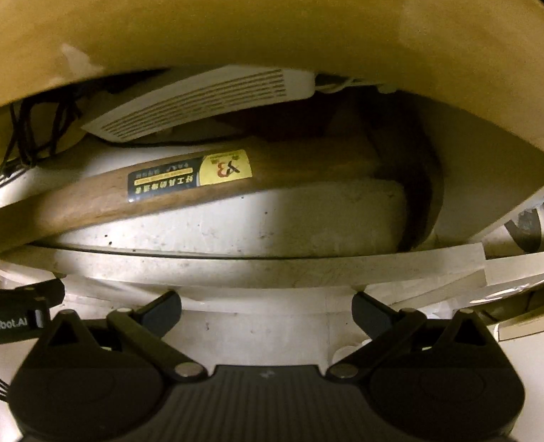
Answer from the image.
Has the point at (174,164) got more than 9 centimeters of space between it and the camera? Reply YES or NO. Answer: YES
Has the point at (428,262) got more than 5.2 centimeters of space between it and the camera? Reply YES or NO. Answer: YES
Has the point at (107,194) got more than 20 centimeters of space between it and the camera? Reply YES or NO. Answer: NO
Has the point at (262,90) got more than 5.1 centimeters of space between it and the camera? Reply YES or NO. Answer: YES
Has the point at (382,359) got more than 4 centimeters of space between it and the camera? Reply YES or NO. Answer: YES
